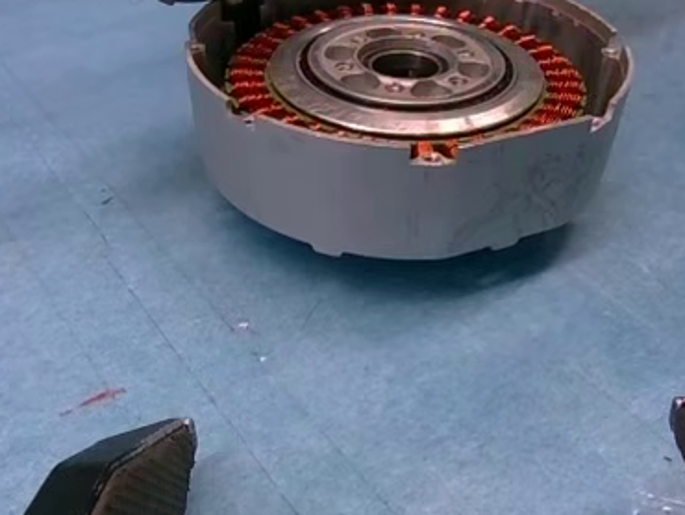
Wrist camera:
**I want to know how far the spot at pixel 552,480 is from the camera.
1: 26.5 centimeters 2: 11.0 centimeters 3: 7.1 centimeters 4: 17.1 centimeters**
2

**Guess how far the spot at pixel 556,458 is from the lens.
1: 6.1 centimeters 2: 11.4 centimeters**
2

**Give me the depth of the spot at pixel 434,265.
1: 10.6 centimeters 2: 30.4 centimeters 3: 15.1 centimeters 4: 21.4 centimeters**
3

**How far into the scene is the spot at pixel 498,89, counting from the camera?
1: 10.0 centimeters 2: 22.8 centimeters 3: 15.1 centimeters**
3

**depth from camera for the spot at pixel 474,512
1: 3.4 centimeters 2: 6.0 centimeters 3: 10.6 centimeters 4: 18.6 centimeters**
3

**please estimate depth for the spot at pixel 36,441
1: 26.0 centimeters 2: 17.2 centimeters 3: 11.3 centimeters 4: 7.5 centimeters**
3

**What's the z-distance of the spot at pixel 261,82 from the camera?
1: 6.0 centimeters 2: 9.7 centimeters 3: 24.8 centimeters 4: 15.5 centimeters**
4

